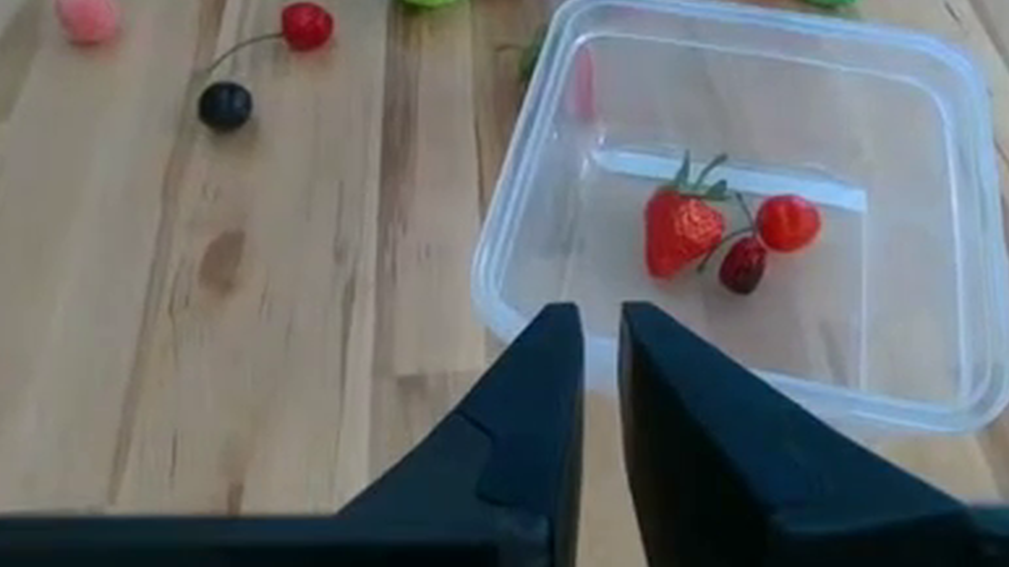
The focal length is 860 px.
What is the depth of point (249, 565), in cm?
3.6
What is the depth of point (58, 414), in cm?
31.4
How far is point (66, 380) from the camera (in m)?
0.322
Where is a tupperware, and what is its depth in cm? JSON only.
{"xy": [775, 19], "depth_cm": 33.9}
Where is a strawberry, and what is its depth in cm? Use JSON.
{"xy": [683, 226], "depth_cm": 32.6}
